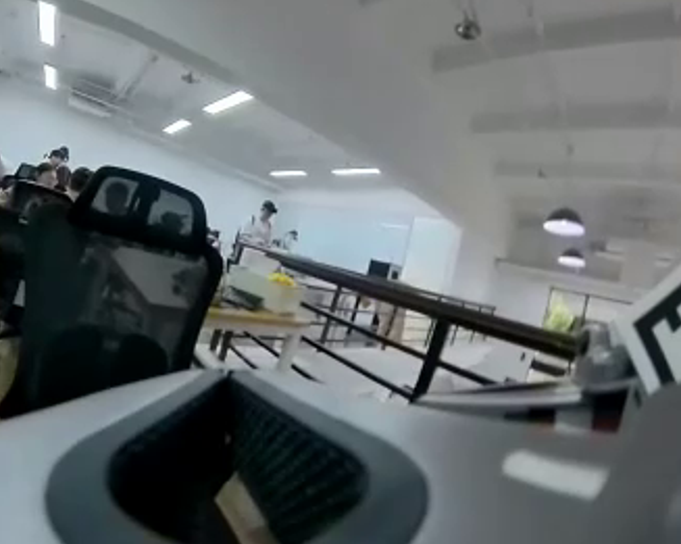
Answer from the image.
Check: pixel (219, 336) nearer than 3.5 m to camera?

Yes.

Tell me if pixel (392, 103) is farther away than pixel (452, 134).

No.

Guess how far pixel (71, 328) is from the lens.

0.56 m.

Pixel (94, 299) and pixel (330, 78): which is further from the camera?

Pixel (330, 78).

